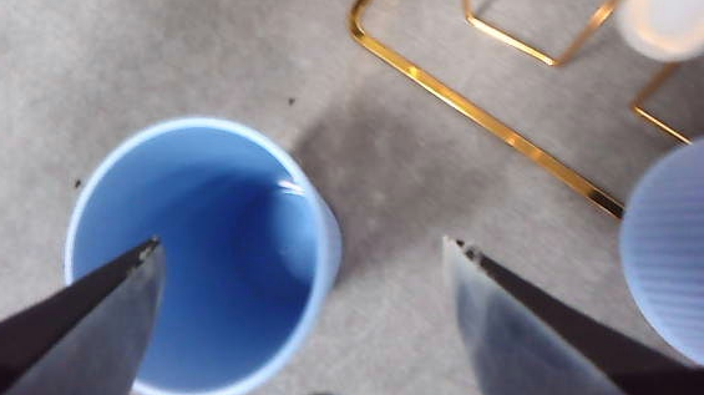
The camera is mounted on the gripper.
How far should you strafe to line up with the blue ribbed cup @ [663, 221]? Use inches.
4.6 inches to the right
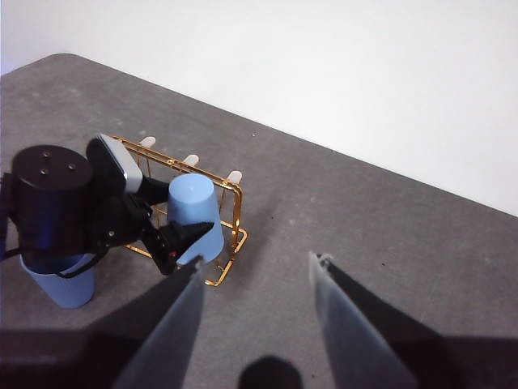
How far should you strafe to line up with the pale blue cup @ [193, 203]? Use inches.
3.0 inches to the left
